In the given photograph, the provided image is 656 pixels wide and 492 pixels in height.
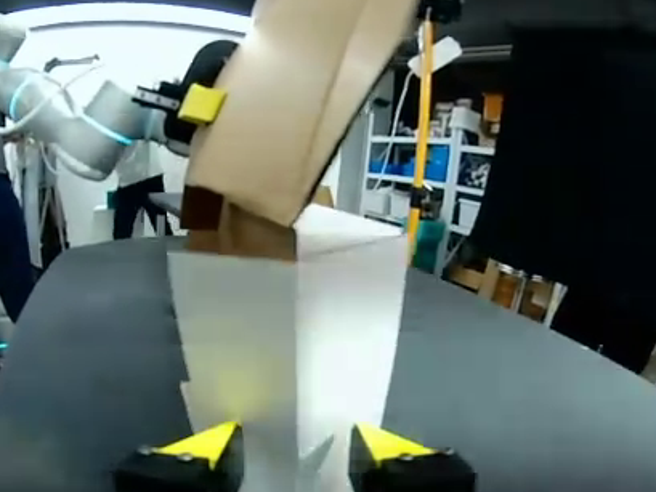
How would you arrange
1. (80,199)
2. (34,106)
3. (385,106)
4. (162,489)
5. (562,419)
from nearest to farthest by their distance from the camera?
(162,489) < (562,419) < (34,106) < (80,199) < (385,106)

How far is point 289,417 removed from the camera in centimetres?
9.4

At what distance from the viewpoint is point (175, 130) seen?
28.4 cm

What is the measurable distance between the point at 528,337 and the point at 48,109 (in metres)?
0.781

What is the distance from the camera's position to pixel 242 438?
0.103 m

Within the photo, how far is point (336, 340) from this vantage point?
0.097m

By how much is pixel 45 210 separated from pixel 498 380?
6.856ft

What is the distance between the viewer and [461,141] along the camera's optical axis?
8.946ft

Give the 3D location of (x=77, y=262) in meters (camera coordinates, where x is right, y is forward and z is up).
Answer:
(-0.438, 0.474, -0.013)

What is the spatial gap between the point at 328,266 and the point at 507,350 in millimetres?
373

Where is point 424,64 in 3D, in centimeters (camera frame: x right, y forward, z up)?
(37.1, 109.9, 68.8)

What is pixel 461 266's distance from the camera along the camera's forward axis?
290.8 cm

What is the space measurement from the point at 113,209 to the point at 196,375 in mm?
2824

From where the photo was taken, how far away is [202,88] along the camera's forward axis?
19.9 centimetres

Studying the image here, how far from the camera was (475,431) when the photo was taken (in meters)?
0.209

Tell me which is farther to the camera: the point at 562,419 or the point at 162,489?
the point at 562,419

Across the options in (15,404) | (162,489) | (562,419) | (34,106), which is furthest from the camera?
(34,106)

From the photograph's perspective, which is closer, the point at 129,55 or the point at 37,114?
the point at 37,114

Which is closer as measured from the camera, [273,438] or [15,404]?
[273,438]

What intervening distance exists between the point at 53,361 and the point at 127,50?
10.867 ft

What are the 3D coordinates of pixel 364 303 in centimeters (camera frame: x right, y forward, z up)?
(1.2, 10.3, -1.8)

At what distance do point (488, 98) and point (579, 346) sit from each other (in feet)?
9.148

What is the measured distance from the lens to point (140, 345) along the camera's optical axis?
0.265 metres
